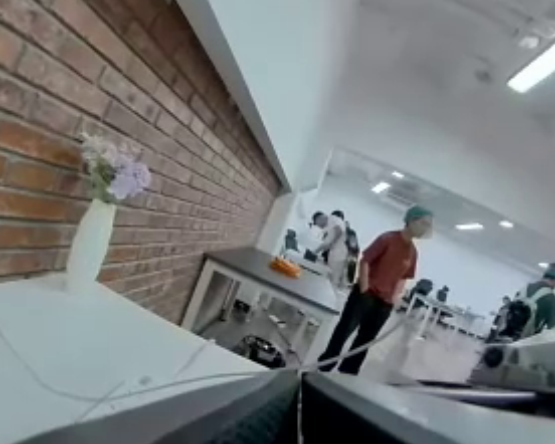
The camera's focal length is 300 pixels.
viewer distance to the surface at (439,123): 3.0 m
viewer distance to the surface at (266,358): 2.1 m
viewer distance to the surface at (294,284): 1.9 m
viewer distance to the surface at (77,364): 0.4 m
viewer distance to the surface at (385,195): 4.2 m
